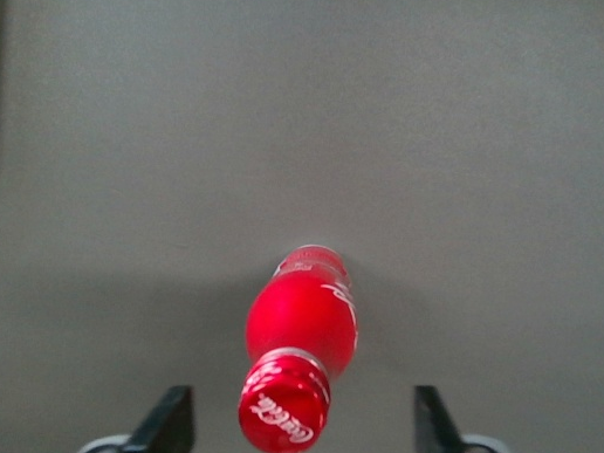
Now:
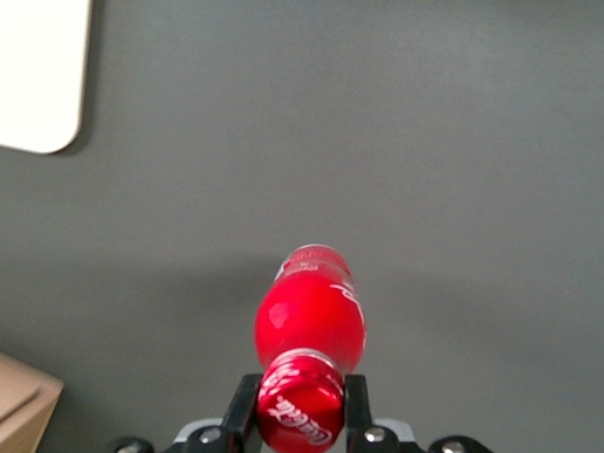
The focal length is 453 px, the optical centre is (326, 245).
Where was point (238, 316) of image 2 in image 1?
[204, 422]
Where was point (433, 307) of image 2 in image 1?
[482, 403]
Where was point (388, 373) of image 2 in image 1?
out of view
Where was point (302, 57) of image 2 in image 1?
[285, 57]
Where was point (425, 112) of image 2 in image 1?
[463, 129]
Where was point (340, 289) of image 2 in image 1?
moved
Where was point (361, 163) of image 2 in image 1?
[373, 203]
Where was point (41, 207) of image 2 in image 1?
out of view
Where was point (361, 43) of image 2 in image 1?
[368, 34]
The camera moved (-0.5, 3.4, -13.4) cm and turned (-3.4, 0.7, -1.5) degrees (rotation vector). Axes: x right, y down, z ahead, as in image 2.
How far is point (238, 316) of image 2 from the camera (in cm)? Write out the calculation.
In image 1: (204, 422)
Lens distortion: small
With the camera's turn undone = (204, 422) rotated by (3.4, -0.7, 1.5) degrees = (196, 389)
Disparity in y = 389 - 316 = 73 px
Pixels from centre = 389 - 245 = 144 px
Depth = (focal length * move down - pixels from centre * move ahead) / disparity = (453 * 3.4 - 144 * (-13.4)) / 73 = (1540.2 - (-1929.6)) / 73 = 3469.8 / 73 = 47.5 cm
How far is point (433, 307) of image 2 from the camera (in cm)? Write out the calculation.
In image 1: (482, 403)
Lens distortion: small
With the camera's turn undone = (482, 403) rotated by (3.4, -0.7, 1.5) degrees = (469, 377)
Disparity in y = 377 - 307 = 70 px
Pixels from centre = 377 - 245 = 132 px
Depth = (focal length * move down - pixels from centre * move ahead) / disparity = (453 * 3.4 - 132 * (-13.4)) / 70 = (1540.2 - (-1768.8)) / 70 = 3309 / 70 = 47.3 cm
